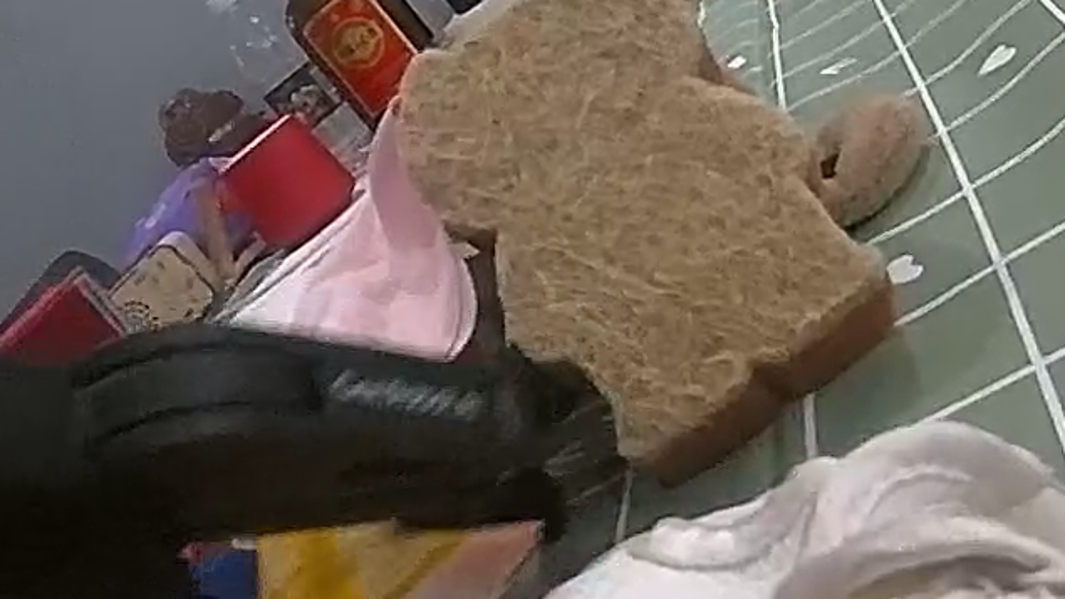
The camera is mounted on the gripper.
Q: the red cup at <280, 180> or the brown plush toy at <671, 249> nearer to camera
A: The nearer one is the brown plush toy.
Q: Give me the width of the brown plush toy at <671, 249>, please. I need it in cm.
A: roughly 7.3 centimetres
